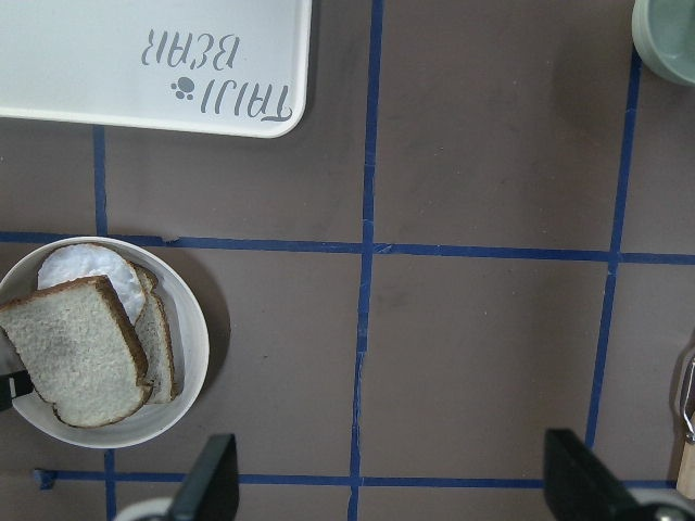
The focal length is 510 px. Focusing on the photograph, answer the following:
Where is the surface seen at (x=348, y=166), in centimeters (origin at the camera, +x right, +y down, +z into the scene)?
(-0.2, -8.6, 46.0)

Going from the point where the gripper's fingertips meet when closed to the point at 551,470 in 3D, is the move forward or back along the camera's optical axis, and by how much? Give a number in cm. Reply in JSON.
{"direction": "back", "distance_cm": 1.9}

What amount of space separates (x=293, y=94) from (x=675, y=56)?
13.40 inches

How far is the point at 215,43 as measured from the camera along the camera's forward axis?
0.437m

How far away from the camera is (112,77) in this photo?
1.439 ft

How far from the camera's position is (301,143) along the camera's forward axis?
45.5 centimetres

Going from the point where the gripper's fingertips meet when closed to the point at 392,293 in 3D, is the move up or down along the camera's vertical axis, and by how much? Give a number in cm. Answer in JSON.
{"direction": "up", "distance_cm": 2.6}

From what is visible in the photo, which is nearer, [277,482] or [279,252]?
[279,252]

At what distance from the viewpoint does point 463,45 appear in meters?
0.446

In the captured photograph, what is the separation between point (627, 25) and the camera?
1.468 ft

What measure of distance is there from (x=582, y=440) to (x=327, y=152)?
38.5 centimetres

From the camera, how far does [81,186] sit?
1.496ft

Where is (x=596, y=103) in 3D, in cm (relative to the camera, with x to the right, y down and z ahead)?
(22.4, -14.3, 45.8)

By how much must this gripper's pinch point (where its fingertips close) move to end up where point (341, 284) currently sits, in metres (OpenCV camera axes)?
(-0.020, -0.035, 0.318)

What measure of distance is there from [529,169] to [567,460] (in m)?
0.378

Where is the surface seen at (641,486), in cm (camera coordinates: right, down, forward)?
(30.4, 23.6, 52.3)

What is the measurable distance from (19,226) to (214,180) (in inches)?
7.28

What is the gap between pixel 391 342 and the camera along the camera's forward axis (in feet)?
1.604

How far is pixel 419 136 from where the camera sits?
45.8 centimetres

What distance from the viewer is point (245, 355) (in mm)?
487

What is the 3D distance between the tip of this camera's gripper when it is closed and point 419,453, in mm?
379

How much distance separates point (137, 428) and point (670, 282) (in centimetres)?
53.4

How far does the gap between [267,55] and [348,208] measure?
0.151 m

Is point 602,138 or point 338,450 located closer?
point 602,138
